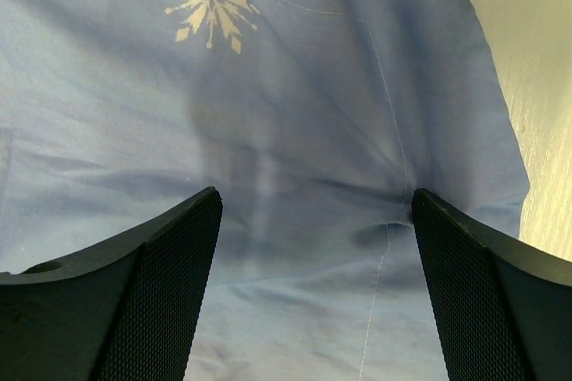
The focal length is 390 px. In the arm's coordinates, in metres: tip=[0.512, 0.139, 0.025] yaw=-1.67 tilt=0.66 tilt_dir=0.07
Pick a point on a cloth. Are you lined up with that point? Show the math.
Cloth: at (292, 61)
Going straight down, the gripper lands at: (314, 198)
Gap right in the image ≈ -0.008 m
Gap up in the image ≈ 0.050 m
Image right, in the arm's axes = (cos(yaw), sin(yaw)) = (cos(-1.67), sin(-1.67)) = (-0.099, -0.995)
Image up, in the arm's axes = (-sin(yaw), cos(yaw)) = (0.995, -0.099)
Move = gap right × image right + gap up × image up = -0.008 × (-0.099, -0.995) + 0.050 × (0.995, -0.099) = (0.051, 0.003) m
Goal = tip + move = (0.512, 0.139) + (0.051, 0.003) = (0.563, 0.142) m
Length of the move = √(0.051² + 0.003²) = 0.051 m
Lined up (within 0.02 m)? 0.051 ≥ 0.02, so no
